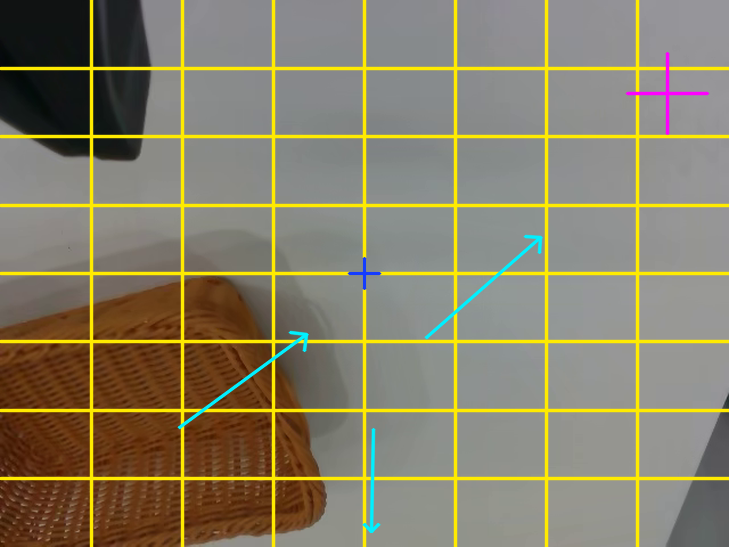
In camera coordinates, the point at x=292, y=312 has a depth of 48.5 centimeters.
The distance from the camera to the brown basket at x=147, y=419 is 54.6 centimeters.
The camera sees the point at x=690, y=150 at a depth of 40.7 centimeters.
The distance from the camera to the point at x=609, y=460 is 55.1 centimeters.
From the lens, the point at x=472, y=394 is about 52.0 centimeters away.
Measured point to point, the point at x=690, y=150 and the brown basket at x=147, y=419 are 42.5 centimeters apart.
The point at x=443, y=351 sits 49.9 centimeters from the camera.
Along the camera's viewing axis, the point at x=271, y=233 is 45.1 centimeters out.
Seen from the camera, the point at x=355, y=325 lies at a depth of 49.0 centimeters.
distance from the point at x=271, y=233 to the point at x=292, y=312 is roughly 6.5 centimeters
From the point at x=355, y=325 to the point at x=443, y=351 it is 6.6 centimeters.
